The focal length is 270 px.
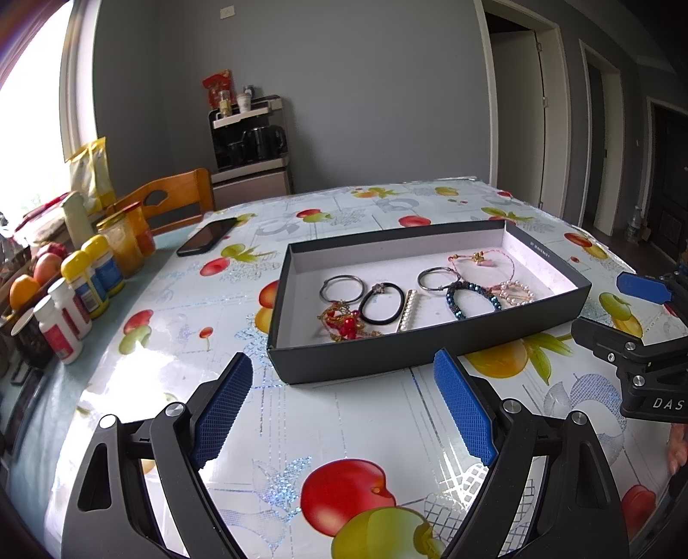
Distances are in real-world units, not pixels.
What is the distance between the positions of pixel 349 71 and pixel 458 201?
1145mm

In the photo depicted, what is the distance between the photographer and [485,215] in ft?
1.425

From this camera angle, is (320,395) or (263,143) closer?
(320,395)

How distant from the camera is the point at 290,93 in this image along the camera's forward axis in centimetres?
112.3

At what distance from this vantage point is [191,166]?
48.46 inches

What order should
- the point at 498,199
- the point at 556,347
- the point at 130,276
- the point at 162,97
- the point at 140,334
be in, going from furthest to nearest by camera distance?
the point at 162,97
the point at 498,199
the point at 130,276
the point at 140,334
the point at 556,347

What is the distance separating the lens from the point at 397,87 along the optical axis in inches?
45.64

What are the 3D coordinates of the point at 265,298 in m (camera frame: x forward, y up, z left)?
(0.290, -0.015, 0.089)

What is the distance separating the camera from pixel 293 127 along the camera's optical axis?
123.3 cm

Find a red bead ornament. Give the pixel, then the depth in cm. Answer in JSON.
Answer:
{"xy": [344, 323], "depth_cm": 21.8}

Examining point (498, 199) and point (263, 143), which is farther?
point (263, 143)

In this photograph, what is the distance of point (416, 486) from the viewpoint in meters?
0.115

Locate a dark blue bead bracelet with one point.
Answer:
(471, 297)

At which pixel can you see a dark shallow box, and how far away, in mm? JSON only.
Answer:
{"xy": [387, 357], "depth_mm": 179}

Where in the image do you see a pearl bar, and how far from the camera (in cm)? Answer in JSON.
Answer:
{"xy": [409, 310], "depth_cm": 23.6}

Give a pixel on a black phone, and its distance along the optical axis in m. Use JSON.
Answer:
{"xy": [207, 237], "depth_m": 0.474}

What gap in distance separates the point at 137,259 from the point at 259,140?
0.951m

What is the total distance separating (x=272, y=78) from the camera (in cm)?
105.9

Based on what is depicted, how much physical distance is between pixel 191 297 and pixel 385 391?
27.3 cm

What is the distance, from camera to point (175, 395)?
180 mm

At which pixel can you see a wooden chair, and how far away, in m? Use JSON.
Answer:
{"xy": [172, 207], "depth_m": 0.665}

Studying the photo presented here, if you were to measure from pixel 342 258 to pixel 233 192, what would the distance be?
3.105 ft

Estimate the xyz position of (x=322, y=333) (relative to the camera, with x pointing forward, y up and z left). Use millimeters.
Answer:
(231, -43, 20)
